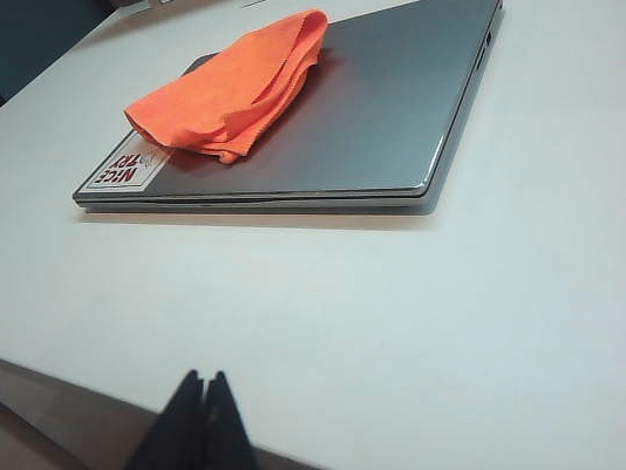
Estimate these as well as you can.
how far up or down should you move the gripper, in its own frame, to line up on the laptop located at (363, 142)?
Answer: down: 6.6 cm
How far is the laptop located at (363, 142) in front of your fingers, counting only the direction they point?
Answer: 23.4 cm
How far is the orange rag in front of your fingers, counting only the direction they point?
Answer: 32.9 cm
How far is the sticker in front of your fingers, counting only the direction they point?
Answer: 34.5 cm
